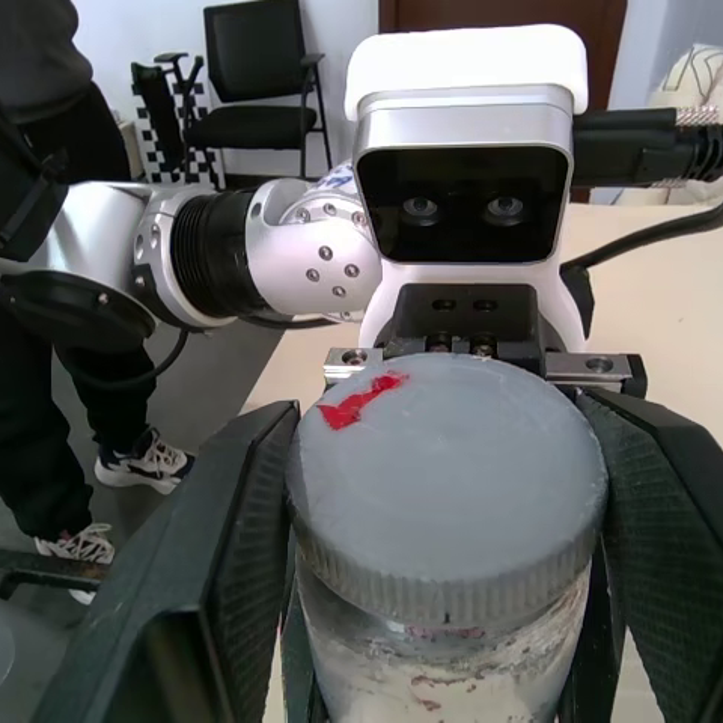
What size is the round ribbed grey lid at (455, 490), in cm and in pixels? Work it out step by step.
Actual size ≈ 4.4 cm
Endpoints: (291, 490), (604, 490)
Size in the image = 604 − 291 = 313 px
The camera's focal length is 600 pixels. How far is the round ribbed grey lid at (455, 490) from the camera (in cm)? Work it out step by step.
Distance from the camera = focal length × actual size ÷ size in the image = 600 × 4.4 ÷ 313 = 8.4 cm
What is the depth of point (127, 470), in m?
1.218
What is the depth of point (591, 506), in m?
0.080
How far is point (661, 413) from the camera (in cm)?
8.5
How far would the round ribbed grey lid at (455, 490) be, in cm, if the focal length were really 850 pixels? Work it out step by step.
Distance from the camera = focal length × actual size ÷ size in the image = 850 × 4.4 ÷ 313 = 11.9 cm
